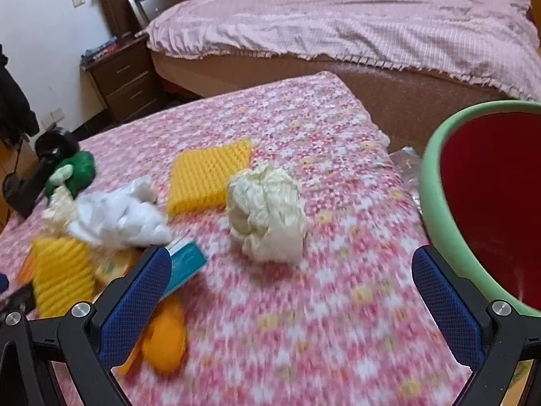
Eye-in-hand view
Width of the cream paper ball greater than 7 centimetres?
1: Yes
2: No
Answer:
2: No
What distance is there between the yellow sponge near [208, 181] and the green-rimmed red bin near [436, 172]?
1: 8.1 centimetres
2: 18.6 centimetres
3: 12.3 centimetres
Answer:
2: 18.6 centimetres
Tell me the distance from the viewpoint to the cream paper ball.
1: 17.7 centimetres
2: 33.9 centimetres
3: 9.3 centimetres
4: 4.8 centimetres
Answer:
1: 17.7 centimetres
